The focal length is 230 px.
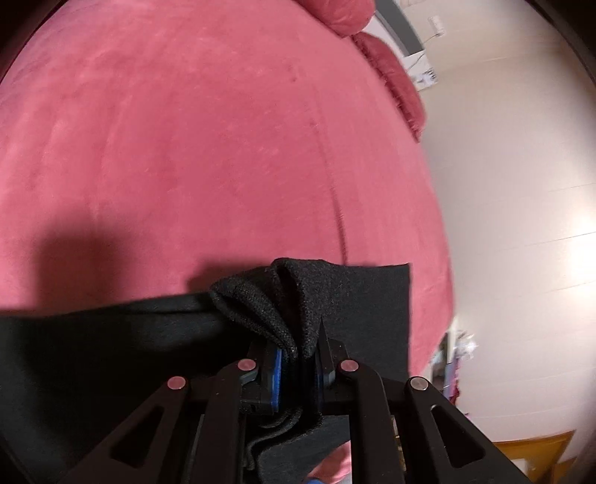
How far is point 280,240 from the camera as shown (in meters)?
0.200

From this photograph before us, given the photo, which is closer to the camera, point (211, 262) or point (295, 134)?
point (211, 262)

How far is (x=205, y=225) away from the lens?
15.2 cm

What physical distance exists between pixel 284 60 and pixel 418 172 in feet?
2.436

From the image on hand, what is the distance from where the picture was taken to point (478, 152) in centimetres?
136.5

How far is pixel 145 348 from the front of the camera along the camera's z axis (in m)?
0.097

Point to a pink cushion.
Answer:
(343,14)

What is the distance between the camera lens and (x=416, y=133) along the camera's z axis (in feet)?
3.302

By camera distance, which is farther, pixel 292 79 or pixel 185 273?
pixel 292 79

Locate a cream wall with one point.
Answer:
(502, 185)

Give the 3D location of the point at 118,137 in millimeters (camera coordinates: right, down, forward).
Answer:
(-120, -82, 106)

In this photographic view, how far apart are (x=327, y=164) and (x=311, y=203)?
0.255ft

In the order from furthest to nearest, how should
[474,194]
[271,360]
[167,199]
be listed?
1. [474,194]
2. [167,199]
3. [271,360]

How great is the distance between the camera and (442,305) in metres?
0.798

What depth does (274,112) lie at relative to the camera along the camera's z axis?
8.71 inches

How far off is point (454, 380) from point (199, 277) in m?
2.560

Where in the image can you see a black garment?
(365,298)

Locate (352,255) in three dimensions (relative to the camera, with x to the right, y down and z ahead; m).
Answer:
(0.072, -0.004, 0.285)

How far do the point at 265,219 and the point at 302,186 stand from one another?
0.221ft

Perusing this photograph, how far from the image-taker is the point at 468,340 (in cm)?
161.1
